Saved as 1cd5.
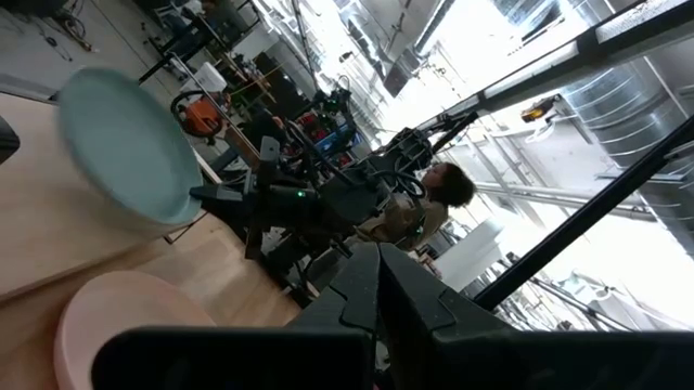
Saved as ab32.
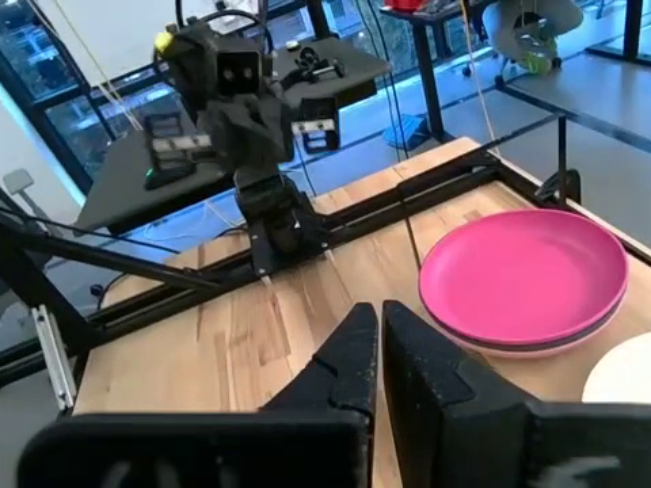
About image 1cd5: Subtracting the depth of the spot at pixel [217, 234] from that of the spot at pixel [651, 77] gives 1.333 meters.
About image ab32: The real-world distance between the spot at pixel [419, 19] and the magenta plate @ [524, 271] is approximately 2.142 meters.
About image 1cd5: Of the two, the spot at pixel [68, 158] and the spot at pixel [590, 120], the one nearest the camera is the spot at pixel [68, 158].
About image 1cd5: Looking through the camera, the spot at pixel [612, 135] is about 2.498 meters away.
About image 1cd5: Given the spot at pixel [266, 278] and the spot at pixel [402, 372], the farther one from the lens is the spot at pixel [266, 278].
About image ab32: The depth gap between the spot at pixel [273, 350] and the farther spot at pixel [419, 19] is 1.642 meters.
